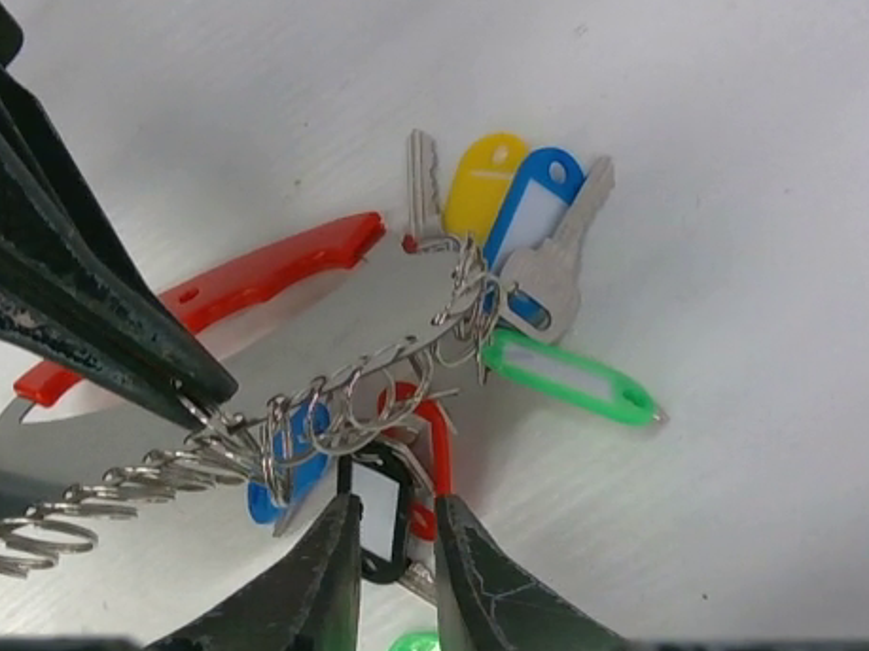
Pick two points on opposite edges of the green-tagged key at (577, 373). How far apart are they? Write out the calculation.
Actual size: about 1.3 cm
Edge pixels: (566, 402), (584, 356)
Apparent size = sqrt((584 - 566)^2 + (402 - 356)^2) = 49 px
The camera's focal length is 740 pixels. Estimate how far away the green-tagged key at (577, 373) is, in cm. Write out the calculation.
Depth = focal length * actual size / apparent size = 740 * 1.3 / 49 = 19.6 cm
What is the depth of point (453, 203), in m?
0.208
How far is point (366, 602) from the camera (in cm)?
20.9
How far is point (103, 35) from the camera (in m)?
0.239
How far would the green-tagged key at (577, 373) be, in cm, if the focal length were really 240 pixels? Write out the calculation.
Depth = focal length * actual size / apparent size = 240 * 1.3 / 49 = 6.4 cm
